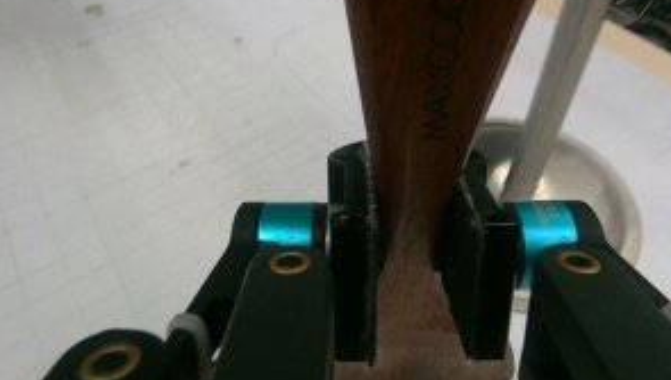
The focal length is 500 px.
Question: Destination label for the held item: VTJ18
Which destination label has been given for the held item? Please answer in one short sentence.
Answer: The destination label is VTJ18.

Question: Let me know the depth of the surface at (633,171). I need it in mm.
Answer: Close to 322 mm.

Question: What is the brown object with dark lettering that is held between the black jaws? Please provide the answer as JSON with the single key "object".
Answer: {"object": "wooden utensil"}

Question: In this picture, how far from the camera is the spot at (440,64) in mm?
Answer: About 65 mm.

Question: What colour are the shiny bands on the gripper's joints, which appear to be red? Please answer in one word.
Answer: Turquoise

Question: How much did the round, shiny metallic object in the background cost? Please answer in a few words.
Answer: The photo cannot show that.

